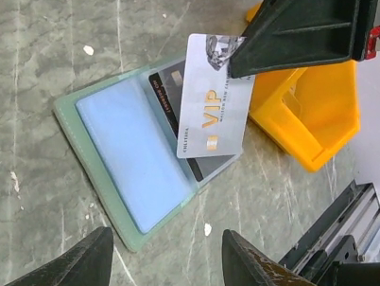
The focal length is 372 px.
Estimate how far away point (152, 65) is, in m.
0.287
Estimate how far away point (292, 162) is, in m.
0.437
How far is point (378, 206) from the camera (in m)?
0.661
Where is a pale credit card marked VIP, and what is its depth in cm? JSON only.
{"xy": [212, 108], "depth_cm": 26.2}
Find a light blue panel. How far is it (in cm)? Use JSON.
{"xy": [130, 150], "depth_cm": 24.2}
